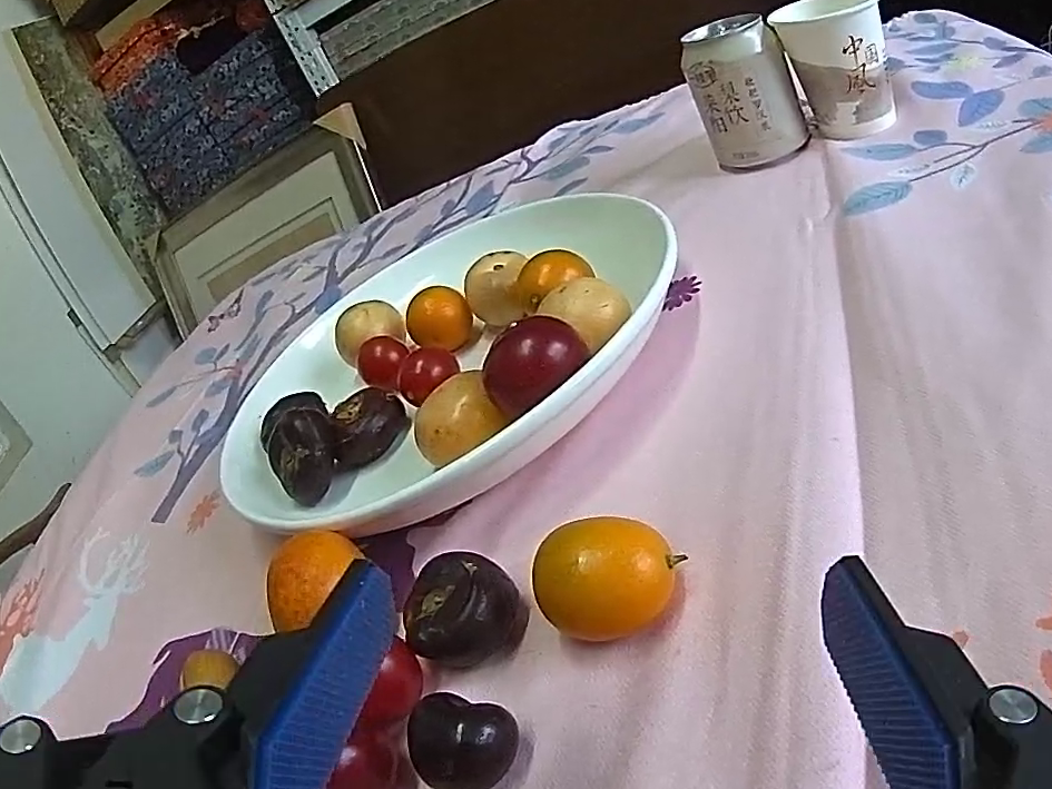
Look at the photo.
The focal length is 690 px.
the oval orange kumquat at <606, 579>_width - 4 centimeters.
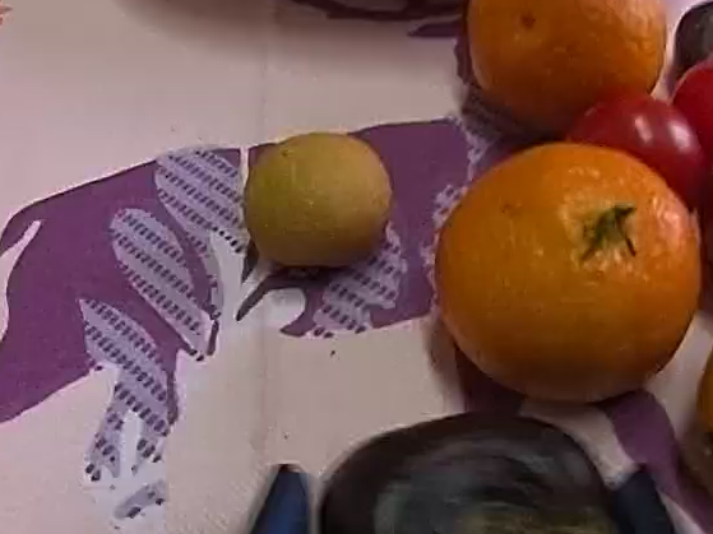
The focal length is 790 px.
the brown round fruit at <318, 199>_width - 3 centimeters.
